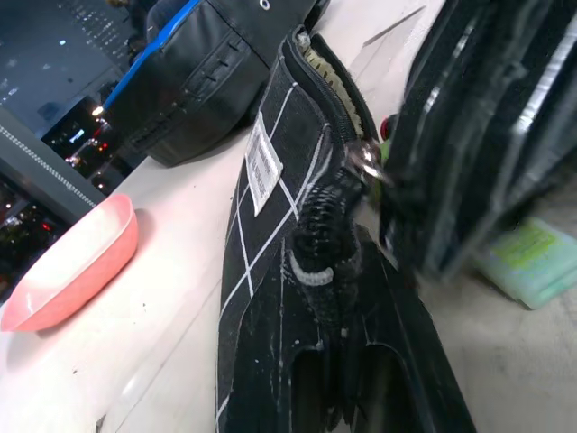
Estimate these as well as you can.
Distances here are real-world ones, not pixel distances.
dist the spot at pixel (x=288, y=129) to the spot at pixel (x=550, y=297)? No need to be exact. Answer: Around 10 centimeters.
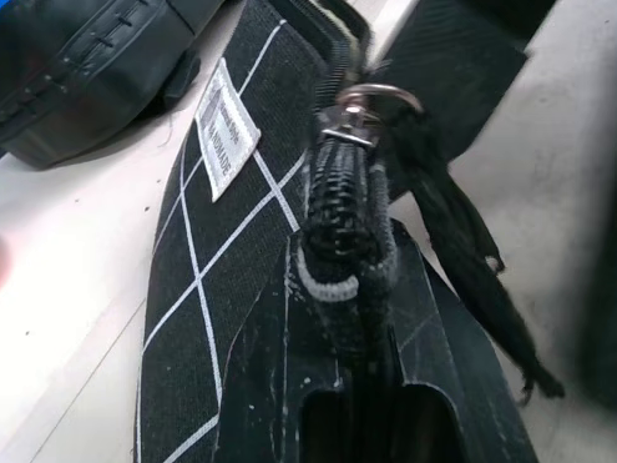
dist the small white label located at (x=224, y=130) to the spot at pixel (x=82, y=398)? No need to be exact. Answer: Around 11 centimeters.
